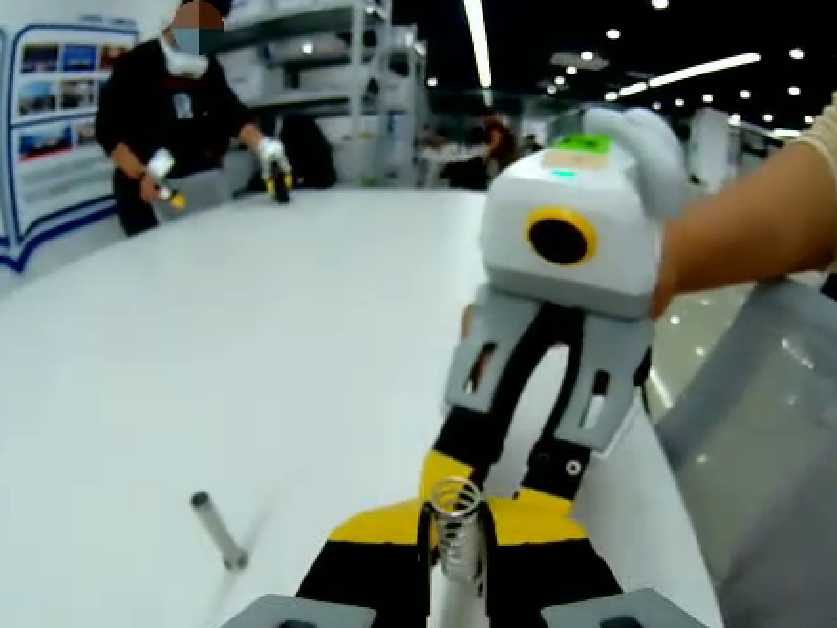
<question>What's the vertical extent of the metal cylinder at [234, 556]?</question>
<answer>It's 0.056 m tall.</answer>
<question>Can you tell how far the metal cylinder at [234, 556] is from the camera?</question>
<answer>Its depth is about 0.170 m.</answer>
